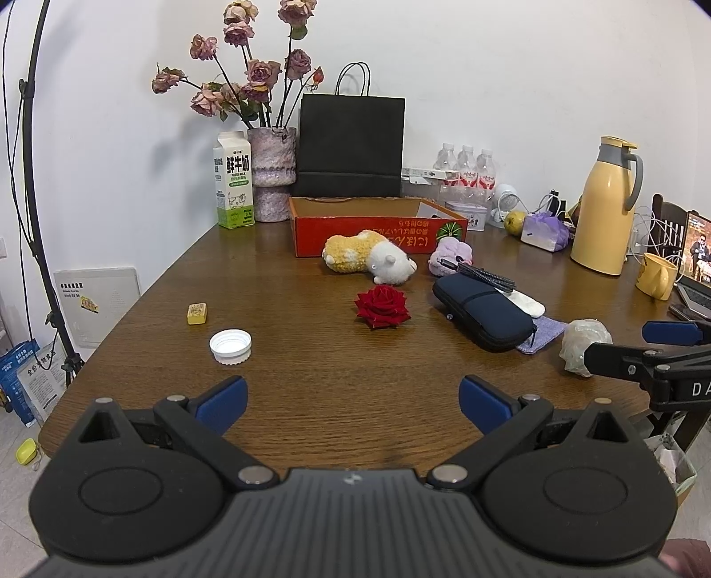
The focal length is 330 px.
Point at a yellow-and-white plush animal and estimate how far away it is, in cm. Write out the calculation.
Location: (366, 251)
Edges: (326, 242), (416, 270)
Span in the image = sqrt((416 - 326)^2 + (270 - 242)^2) = 94 px
Real span ≈ 13.9 cm
Depth = focal length * real span / span in the image = 330 * 13.9 / 94 = 48.8 cm
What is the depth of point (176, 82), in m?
0.567
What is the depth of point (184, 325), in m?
0.351
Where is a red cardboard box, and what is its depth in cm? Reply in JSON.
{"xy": [413, 223], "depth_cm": 57.9}
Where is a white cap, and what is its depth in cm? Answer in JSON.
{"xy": [230, 346], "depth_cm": 29.4}
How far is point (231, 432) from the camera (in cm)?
22.2
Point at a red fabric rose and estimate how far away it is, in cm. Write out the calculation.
Location: (381, 306)
Edges: (357, 313), (405, 300)
Span in the image = sqrt((405 - 357)^2 + (313 - 300)^2) = 50 px
Real span ≈ 5.7 cm
Depth = focal length * real span / span in the image = 330 * 5.7 / 50 = 37.6 cm
